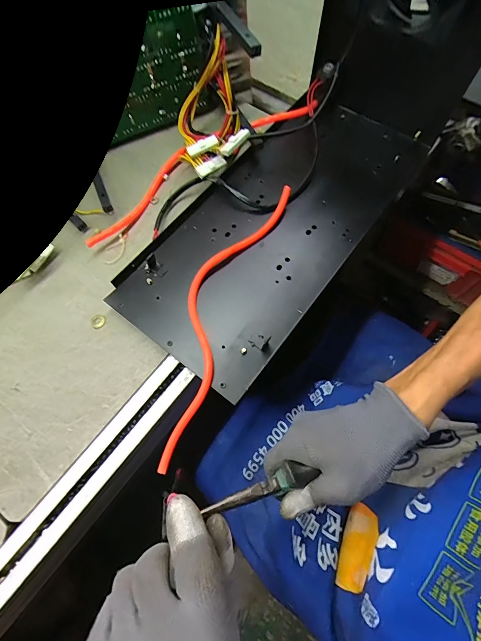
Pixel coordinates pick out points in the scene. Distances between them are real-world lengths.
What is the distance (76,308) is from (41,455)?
0.168 m

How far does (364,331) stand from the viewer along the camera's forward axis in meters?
0.548

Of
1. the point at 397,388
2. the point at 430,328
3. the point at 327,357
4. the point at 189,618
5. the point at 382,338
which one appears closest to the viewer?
the point at 189,618

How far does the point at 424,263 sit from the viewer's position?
771 mm

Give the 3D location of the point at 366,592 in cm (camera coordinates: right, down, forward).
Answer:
(10.8, 23.3, 27.9)

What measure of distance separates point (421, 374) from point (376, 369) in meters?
0.229

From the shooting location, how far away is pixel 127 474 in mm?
341

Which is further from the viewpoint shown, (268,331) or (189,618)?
(268,331)

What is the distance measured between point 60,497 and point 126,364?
5.76 inches

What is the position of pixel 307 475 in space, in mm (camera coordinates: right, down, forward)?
(54, 127, 266)

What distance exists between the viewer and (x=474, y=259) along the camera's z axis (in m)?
0.676

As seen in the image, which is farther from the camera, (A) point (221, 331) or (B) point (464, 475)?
(A) point (221, 331)

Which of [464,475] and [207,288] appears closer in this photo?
[464,475]

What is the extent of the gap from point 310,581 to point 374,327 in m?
0.358

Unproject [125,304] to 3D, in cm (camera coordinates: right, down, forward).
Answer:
(-13.3, -1.8, 37.6)

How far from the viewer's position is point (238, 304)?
37.8 cm

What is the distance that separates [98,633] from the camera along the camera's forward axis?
0.632ft

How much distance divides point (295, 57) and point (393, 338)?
1.603ft

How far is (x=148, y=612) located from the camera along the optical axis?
18.5 cm

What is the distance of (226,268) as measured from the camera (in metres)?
0.393

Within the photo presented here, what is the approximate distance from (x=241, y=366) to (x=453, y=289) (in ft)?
2.183

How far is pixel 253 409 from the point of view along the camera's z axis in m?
0.476

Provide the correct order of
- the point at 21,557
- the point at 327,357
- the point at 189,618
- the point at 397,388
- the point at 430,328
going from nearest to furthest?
1. the point at 189,618
2. the point at 397,388
3. the point at 21,557
4. the point at 327,357
5. the point at 430,328
